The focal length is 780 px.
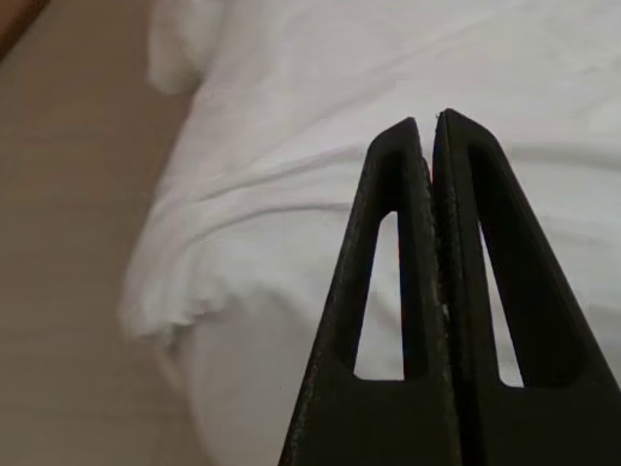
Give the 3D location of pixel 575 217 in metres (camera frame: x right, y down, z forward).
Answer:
(0.146, -0.009, 0.422)

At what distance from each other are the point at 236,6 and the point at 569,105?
32.7 centimetres

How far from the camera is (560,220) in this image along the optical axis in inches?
16.62

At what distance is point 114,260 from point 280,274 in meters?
0.831

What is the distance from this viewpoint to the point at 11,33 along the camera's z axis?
5.619ft

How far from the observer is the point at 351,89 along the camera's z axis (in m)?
0.507

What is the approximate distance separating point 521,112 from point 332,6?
0.205 metres

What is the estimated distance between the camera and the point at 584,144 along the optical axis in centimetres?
43.7

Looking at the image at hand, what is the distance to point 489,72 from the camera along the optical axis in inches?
20.18

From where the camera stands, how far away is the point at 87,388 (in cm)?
104.6

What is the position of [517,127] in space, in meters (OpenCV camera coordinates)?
(0.123, -0.063, 0.455)

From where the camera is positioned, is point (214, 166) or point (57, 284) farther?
point (57, 284)

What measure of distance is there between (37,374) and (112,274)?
189 mm

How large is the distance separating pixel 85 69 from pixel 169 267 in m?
1.278

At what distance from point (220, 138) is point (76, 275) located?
76.5 cm

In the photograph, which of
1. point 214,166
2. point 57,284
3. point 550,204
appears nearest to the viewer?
point 550,204

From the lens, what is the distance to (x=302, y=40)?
22.36 inches

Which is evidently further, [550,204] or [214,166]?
[214,166]

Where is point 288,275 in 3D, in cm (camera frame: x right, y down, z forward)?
(-1.1, 2.2, 43.3)

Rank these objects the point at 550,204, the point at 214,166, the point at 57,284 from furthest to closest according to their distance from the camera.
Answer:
the point at 57,284
the point at 214,166
the point at 550,204

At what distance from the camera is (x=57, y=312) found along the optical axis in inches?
44.95

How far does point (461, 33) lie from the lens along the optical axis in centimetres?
56.1
